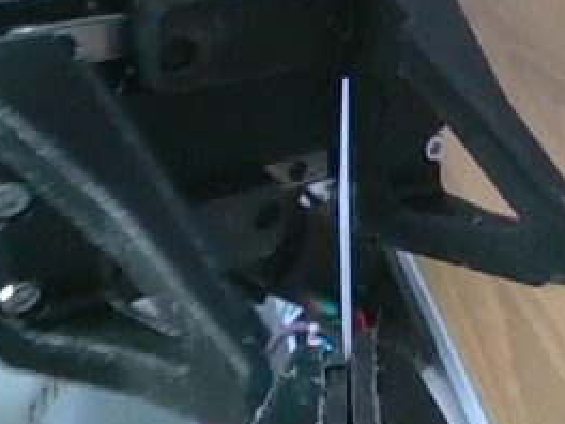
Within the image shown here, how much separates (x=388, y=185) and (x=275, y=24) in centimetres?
4.7

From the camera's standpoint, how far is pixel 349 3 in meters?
0.18

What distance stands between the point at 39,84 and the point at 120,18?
35 millimetres

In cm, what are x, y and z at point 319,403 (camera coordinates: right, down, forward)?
(0.3, 1.7, 7.6)

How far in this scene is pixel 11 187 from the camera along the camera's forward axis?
155mm

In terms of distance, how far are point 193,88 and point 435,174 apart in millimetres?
65

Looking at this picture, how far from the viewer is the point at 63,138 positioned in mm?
134

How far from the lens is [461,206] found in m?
0.19

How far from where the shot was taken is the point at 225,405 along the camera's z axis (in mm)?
122

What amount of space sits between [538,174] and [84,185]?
0.261 ft

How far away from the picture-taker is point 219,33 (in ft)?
0.56

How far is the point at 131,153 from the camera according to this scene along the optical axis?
134 mm

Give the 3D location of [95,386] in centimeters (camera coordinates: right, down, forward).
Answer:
(-3.2, 3.0, 15.3)

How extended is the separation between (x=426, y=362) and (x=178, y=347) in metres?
0.37

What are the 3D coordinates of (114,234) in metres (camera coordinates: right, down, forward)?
(-0.025, 0.003, 0.131)

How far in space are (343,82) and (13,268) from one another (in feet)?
0.28

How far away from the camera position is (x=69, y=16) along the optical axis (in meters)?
0.17

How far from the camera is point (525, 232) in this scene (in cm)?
15.8
